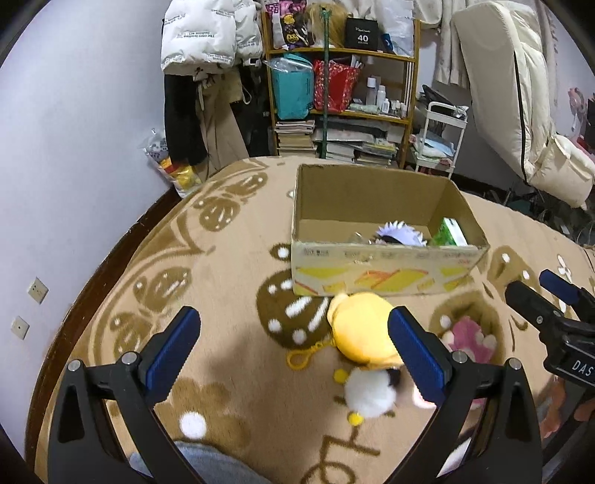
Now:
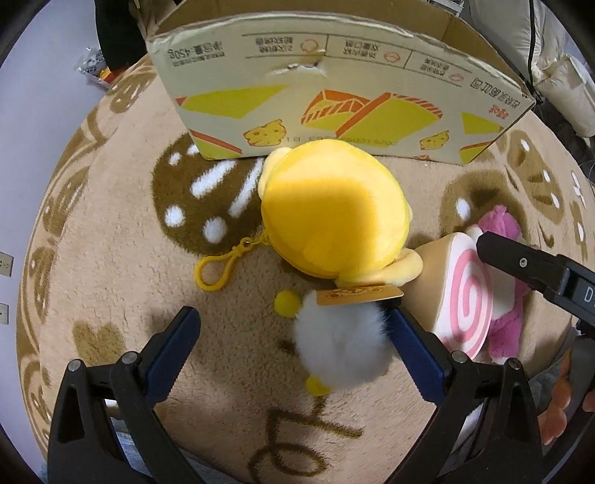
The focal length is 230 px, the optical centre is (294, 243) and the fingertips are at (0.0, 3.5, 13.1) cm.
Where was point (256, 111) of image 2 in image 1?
[333, 277]
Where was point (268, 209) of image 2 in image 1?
[335, 328]
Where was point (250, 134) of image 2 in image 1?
[326, 286]
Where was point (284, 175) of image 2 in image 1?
[344, 311]
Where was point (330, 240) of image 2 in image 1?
[366, 344]
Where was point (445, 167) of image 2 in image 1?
[435, 296]
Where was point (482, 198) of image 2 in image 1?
[460, 312]
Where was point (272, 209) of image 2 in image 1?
[337, 329]
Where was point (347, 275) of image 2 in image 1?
[373, 360]
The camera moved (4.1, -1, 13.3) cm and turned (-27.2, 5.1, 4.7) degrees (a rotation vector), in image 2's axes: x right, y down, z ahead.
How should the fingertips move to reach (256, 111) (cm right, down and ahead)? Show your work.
Match in image 1: (333, 277)
Lens distortion: too large to triangulate
Depth by eye ≈ 11.5 cm
Right of the camera ≈ -2.2 cm
Down from the camera ≈ -7.6 cm
From the fingertips = (right, down, depth) - fingertips = (-2.2, -7.6, 11.5) - (0.0, 3.5, 13.1) = (-2.2, -11.1, -1.6) cm
If I closed now, would that point be between the fingertips? no
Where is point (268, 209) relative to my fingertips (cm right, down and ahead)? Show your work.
Match in image 1: (335, 328)
Lens distortion: too large to triangulate
Depth by eye ≈ 12.6 cm
Right of the camera = (x - centre x) × depth / focal length = (268 - 294) × 12.6 / 230 = -1.4 cm
Down from the camera = (y - centre y) × depth / focal length = (209 - 243) × 12.6 / 230 = -1.9 cm
From the fingertips = (right, down, depth) - fingertips = (-1.4, -1.9, 12.6) - (0.0, 3.5, 13.1) = (-1.4, -5.4, -0.5) cm
If I closed now, would that point be between the fingertips? no
